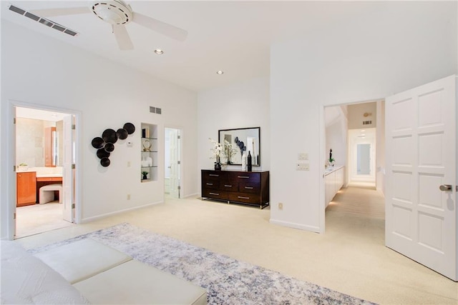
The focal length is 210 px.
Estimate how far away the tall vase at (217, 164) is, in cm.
592.2
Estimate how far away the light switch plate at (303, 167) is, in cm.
364.5
